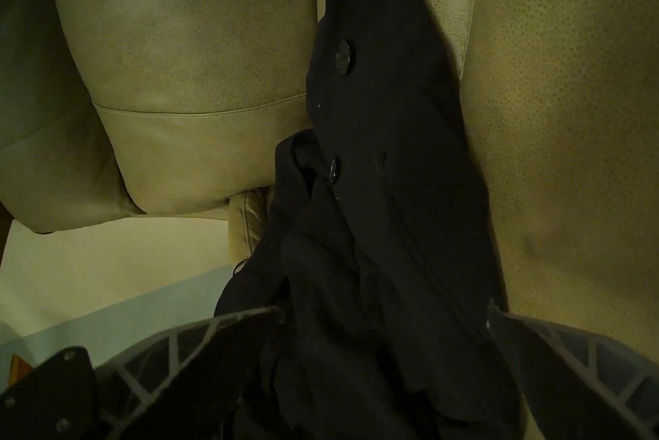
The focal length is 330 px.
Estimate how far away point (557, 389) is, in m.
0.074
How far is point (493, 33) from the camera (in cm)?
13.5
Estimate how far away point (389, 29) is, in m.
0.180
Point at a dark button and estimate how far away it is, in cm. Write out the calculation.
Location: (346, 54)
Edges: (343, 75), (346, 40)
Span in pixels = sqrt((346 - 343)^2 + (75 - 40)^2) = 35 px
True span ≈ 2.2 cm
Depth = focal length * true span / span in pixels = 330 * 2.2 / 35 = 20.7 cm
